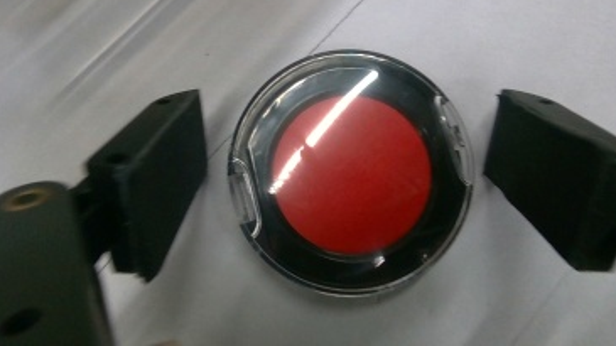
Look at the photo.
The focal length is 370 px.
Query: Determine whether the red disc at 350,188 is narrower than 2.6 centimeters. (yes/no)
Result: no
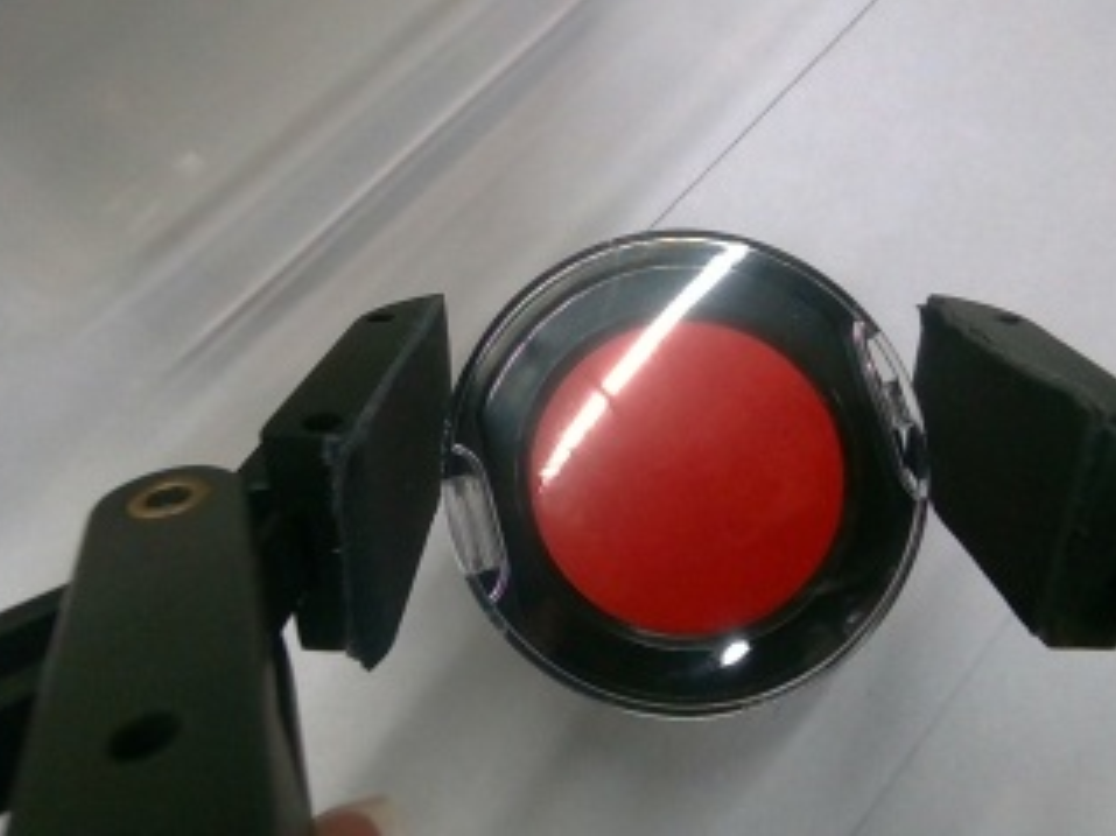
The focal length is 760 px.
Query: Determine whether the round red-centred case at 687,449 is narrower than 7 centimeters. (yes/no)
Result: yes
